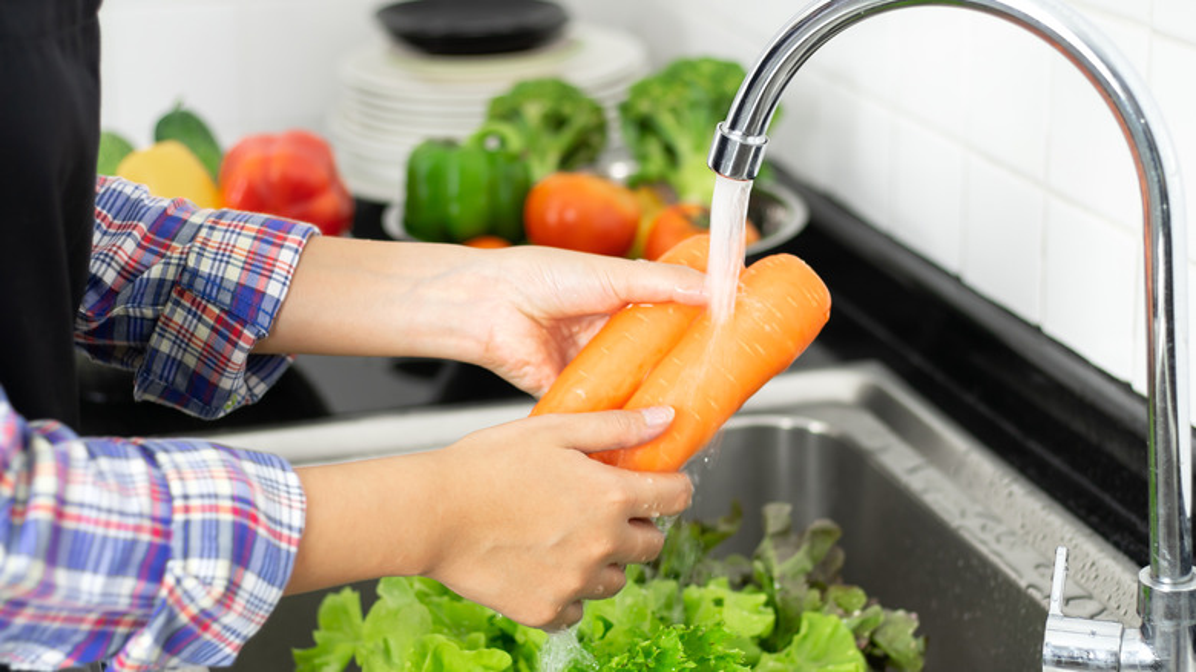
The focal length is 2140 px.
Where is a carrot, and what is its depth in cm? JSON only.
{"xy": [727, 359], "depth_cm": 114.7}
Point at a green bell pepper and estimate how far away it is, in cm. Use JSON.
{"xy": [463, 192], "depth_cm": 155.8}
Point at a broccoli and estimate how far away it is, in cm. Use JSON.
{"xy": [680, 123], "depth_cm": 163.2}
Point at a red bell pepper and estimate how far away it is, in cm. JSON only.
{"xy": [287, 180], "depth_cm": 158.5}
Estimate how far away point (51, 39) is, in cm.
101.2
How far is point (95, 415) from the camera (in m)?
1.410
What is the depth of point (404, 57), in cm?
181.1
